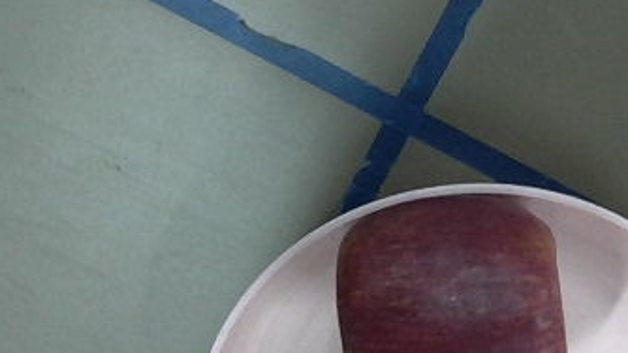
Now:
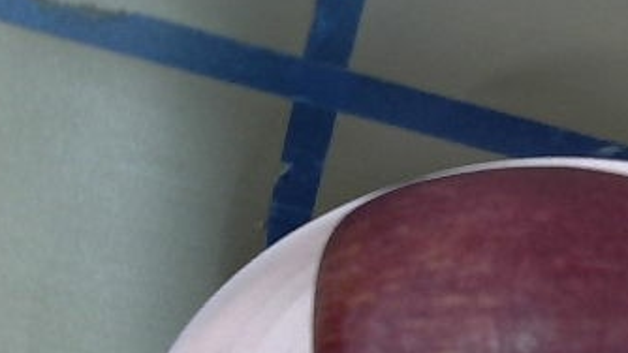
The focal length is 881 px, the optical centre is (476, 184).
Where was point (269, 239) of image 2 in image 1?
[344, 208]
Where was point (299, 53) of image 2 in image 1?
[396, 95]
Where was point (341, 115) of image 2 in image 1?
[411, 138]
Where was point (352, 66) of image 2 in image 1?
[426, 110]
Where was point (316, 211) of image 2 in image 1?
[378, 195]
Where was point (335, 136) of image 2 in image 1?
[404, 150]
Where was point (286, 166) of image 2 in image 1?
[367, 162]
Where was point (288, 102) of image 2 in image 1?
[380, 122]
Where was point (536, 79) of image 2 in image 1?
[534, 142]
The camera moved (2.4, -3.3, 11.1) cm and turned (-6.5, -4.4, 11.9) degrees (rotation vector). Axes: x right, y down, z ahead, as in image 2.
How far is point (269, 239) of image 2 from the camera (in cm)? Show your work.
Match in image 1: (344, 208)
Lens distortion: small
Corrected for the turn = (344, 208) rotated by (6.5, 4.4, -11.9) degrees = (409, 128)
Disparity in x = 409 - 269 = 140 px
Pixels from centre = 409 - 476 = -67 px
Depth = (focal length * move right - pixels from centre * move ahead) / disparity = (881 * 2.4 - (-67) * 11.1) / 140 = (2114.4 - (-743.7)) / 140 = 2858.1 / 140 = 20.4 cm
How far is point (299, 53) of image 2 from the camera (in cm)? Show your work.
Match in image 1: (396, 95)
Lens distortion: small
Corrected for the turn = (396, 95) rotated by (6.5, 4.4, -11.9) degrees = (435, 6)
Disparity in x = 435 - 299 = 136 px
Pixels from centre = 435 - 476 = -41 px
Depth = (focal length * move right - pixels from centre * move ahead) / disparity = (881 * 2.4 - (-41) * 11.1) / 136 = (2114.4 - (-455.1)) / 136 = 2569.5 / 136 = 18.9 cm
